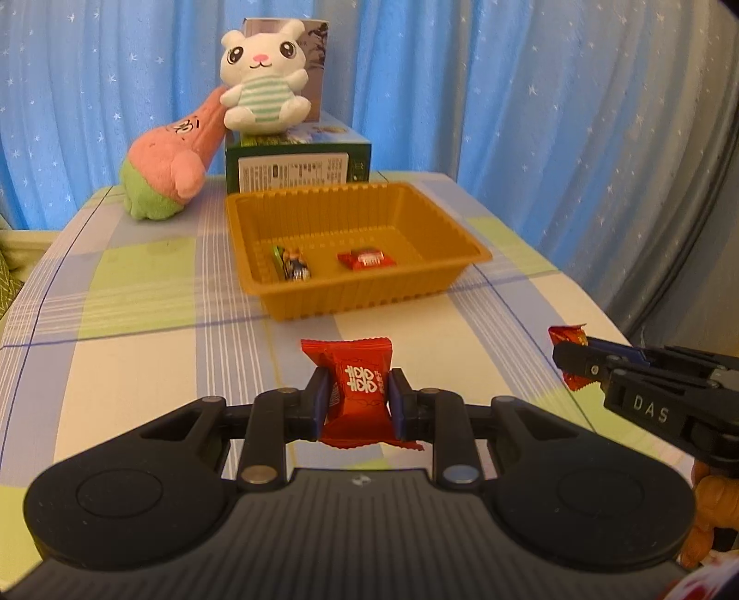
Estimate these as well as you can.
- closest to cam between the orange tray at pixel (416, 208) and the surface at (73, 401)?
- the surface at (73, 401)
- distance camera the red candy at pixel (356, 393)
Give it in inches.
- 5in
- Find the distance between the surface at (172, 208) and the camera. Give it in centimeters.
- 47cm
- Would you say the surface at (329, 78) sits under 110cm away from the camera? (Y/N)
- Y
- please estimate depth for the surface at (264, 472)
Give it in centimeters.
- 6cm
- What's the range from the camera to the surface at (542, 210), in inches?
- 36in
